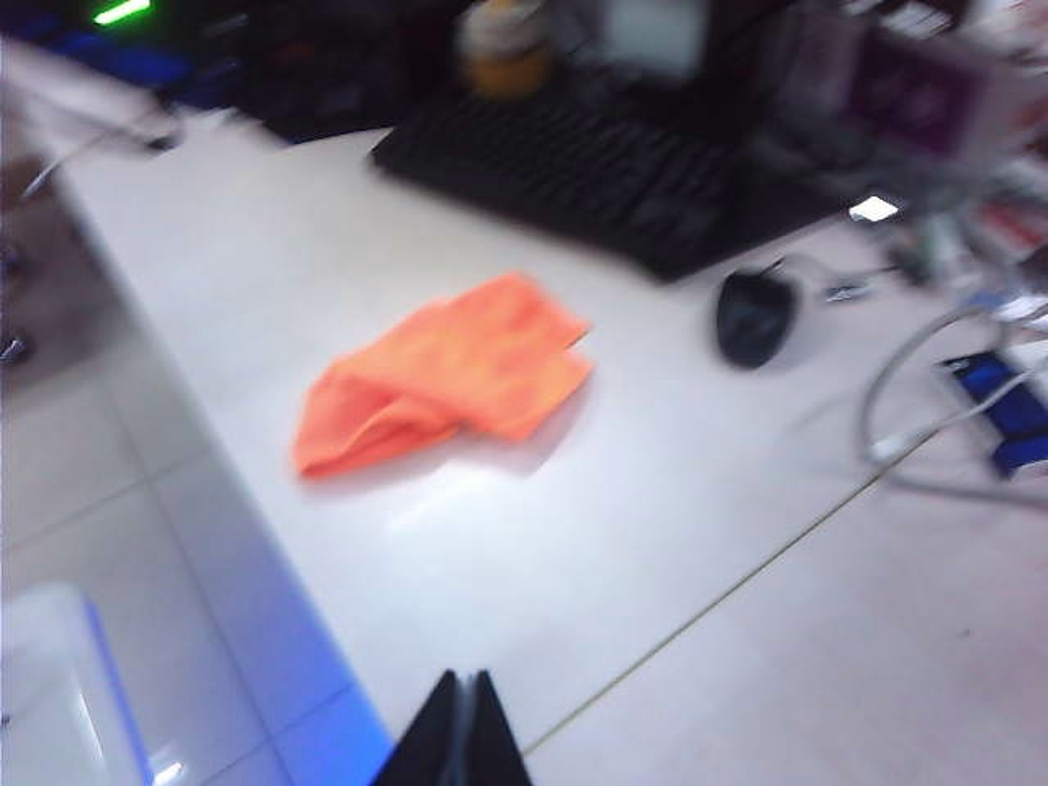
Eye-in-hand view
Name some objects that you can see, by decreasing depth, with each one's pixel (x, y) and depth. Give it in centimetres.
1. black keyboard: [655, 195]; 65.3 cm
2. purple box: [907, 94]; 61.2 cm
3. black computer mouse: [755, 313]; 56.4 cm
4. orange cloth: [495, 357]; 56.1 cm

